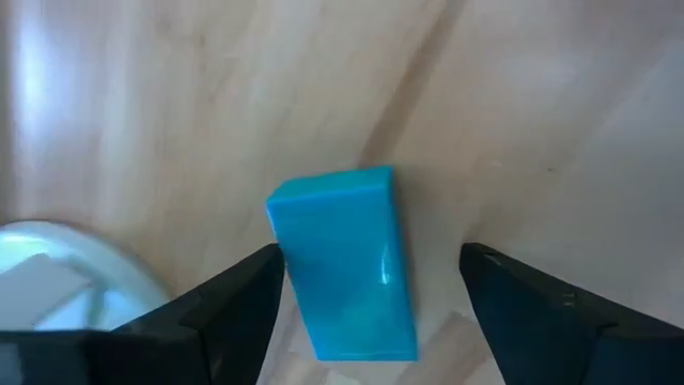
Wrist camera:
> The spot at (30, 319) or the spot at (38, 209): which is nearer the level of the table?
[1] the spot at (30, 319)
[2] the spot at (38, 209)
[2] the spot at (38, 209)
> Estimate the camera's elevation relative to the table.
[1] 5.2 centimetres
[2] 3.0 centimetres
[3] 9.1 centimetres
[3] 9.1 centimetres
